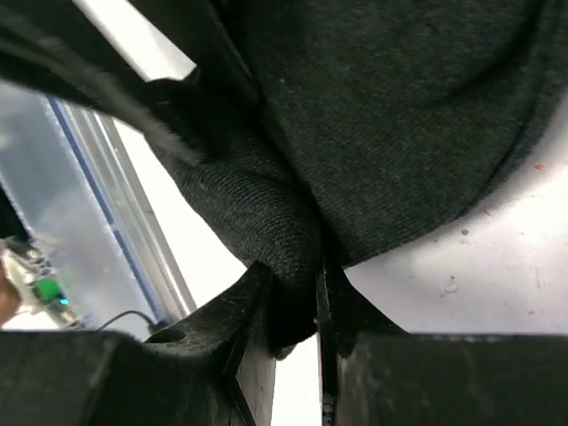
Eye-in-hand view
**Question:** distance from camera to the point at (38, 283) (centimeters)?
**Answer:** 76.7 cm

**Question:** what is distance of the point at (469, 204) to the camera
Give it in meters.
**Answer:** 0.096 m

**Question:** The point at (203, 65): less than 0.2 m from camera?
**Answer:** yes

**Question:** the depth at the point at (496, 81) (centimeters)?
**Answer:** 7.8 cm

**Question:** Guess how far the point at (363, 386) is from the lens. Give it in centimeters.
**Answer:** 3.6 cm

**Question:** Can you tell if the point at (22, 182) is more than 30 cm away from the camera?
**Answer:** yes

